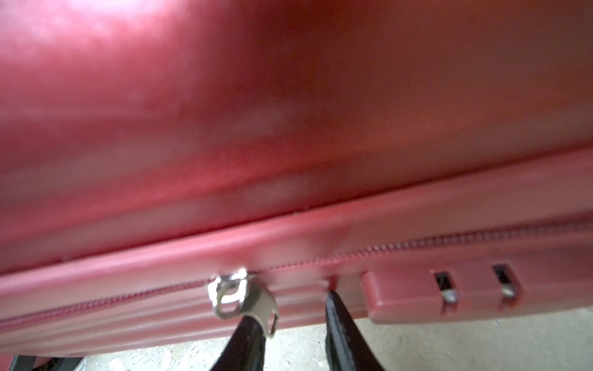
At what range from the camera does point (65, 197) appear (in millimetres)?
50

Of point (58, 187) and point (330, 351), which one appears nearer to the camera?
point (58, 187)

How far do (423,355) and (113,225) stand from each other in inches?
7.08

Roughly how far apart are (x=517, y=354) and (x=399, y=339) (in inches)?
2.55

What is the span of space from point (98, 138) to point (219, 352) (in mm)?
184

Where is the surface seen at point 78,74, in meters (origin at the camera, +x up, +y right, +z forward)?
(0.020, -0.042, 0.040)

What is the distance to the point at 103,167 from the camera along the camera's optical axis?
46mm

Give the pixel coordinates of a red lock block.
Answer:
(449, 292)

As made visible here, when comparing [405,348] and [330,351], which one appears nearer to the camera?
[330,351]

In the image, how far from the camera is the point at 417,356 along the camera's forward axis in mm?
135

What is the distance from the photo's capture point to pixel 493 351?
0.13 metres

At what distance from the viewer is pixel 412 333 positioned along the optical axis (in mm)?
142

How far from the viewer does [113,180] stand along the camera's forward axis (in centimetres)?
4.8

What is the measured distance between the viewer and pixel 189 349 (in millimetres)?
175

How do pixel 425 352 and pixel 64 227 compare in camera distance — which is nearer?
pixel 64 227

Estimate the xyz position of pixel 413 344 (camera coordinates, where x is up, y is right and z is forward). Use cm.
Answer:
(-9.9, 7.9, 13.9)

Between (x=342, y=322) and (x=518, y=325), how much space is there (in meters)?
0.14

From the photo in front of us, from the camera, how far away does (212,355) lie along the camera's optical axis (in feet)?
0.55
